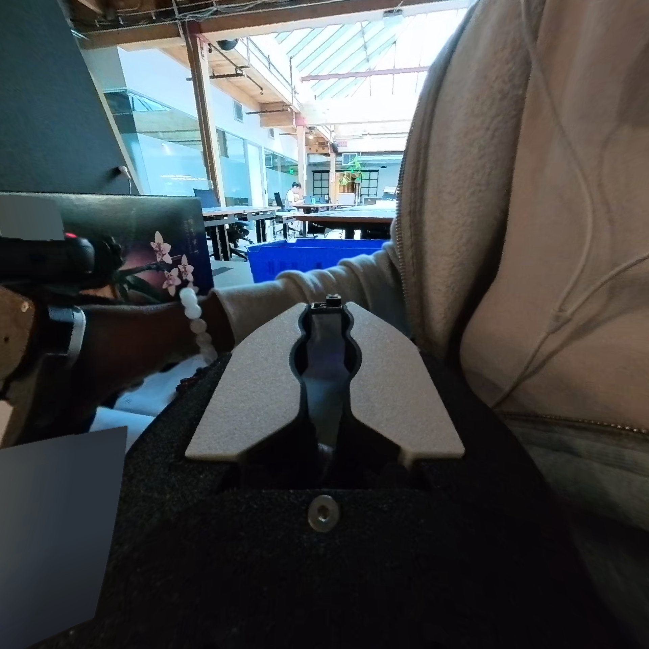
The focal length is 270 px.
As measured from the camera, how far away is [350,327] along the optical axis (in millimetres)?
107

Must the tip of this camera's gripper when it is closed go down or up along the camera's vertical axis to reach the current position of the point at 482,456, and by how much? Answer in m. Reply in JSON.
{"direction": "down", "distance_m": 0.039}

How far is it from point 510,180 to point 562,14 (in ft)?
0.213

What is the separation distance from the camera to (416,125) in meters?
0.186

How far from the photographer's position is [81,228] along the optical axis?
0.246 metres

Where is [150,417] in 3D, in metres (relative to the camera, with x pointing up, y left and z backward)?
(-0.084, 0.158, -0.247)

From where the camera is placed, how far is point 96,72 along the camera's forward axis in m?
3.809

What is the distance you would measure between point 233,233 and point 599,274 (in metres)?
3.950

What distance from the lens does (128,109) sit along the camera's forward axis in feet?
13.136

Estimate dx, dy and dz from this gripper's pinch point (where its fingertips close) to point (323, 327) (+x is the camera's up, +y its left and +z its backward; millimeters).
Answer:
(-11, 1, -121)

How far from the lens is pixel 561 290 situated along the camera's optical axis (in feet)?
0.428

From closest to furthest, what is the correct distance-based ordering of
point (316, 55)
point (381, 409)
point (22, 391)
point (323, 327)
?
point (381, 409)
point (22, 391)
point (323, 327)
point (316, 55)

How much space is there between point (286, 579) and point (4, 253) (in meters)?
0.191

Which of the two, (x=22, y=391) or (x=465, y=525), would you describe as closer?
(x=465, y=525)

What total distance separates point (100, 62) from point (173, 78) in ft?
3.067

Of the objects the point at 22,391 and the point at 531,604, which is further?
the point at 22,391

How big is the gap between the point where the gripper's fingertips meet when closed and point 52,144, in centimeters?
42.9

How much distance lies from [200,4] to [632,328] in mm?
5236

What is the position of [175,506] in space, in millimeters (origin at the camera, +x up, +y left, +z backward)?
(-37, 30, -55)

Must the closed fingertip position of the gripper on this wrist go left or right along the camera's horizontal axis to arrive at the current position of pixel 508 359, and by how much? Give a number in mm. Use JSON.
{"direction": "right", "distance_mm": 107}

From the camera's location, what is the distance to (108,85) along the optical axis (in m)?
3.845

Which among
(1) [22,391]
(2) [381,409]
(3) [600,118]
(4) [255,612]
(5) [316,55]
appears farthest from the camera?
(5) [316,55]

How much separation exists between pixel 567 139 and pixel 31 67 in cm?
53.5

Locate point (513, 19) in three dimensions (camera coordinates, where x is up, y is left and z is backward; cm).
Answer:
(15.2, -9.4, -13.5)

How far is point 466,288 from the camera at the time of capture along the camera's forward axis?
0.185 m

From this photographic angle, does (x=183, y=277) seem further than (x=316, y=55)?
No

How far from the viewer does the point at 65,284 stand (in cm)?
15.7
